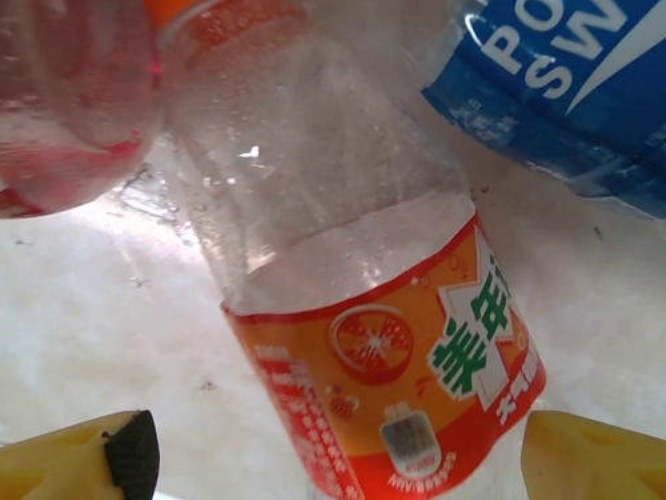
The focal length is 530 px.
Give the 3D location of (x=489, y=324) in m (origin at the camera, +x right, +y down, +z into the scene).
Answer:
(0.028, 0.013, 0.095)

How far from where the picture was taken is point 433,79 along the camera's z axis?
0.081 m

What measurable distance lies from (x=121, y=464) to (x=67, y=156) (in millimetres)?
50

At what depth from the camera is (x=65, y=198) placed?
0.089m

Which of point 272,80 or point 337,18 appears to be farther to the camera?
point 337,18

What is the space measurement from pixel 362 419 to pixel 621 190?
55mm

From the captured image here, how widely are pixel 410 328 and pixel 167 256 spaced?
0.273 feet

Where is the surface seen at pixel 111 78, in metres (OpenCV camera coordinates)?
(-0.041, -0.032, 0.096)

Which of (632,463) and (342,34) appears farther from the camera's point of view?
(342,34)

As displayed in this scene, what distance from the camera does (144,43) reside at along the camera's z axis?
10.5 centimetres

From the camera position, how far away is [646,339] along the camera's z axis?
0.141 meters

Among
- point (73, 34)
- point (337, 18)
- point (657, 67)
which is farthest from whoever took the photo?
point (337, 18)

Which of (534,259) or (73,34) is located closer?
(73,34)

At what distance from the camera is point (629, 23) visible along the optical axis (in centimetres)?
5.9

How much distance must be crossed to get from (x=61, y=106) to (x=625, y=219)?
127 millimetres

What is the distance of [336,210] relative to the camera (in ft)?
0.288

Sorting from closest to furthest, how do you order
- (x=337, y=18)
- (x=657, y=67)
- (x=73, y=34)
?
(x=657, y=67), (x=73, y=34), (x=337, y=18)

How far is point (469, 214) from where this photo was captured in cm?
9.5

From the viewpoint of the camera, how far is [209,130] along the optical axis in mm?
91

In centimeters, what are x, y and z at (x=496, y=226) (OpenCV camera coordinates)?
(4.2, -0.6, 13.3)

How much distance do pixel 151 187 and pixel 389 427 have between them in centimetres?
8.8

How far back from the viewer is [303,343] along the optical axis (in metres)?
0.089

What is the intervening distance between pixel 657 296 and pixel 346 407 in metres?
0.096
